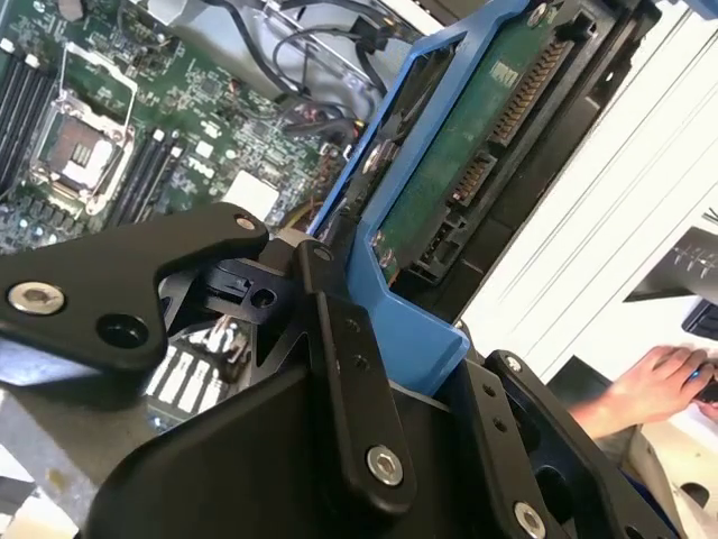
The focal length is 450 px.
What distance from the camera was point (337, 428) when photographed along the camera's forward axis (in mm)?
68

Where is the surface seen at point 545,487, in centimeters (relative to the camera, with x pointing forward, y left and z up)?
(10.1, -4.3, -5.1)

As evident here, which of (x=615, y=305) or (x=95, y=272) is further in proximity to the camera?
(x=615, y=305)

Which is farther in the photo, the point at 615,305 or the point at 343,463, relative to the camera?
the point at 615,305

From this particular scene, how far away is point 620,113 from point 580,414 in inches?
22.92

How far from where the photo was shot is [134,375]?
64 mm

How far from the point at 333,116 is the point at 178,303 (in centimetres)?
38.7

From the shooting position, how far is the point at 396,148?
0.530 ft

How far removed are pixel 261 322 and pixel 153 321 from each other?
0.042 meters

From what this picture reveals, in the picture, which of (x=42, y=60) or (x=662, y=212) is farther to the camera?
(x=662, y=212)

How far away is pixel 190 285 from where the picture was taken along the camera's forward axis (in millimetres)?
99

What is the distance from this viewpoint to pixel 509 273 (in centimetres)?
55.3

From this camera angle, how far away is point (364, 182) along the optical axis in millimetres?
174

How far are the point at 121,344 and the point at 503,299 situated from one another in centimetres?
54.7

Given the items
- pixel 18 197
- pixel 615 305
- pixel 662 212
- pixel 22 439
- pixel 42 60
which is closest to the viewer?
pixel 22 439

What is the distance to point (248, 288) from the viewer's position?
108mm

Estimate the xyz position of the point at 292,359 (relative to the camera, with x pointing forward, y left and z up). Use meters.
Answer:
(0.098, 0.014, -0.020)

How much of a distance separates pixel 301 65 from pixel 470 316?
35.6 cm

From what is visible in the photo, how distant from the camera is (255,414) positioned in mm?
72

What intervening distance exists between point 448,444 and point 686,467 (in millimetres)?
1268

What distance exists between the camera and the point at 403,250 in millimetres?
126

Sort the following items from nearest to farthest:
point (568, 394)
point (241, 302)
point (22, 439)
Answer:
point (22, 439)
point (241, 302)
point (568, 394)

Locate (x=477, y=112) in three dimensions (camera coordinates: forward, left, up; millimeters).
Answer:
(120, -33, 42)
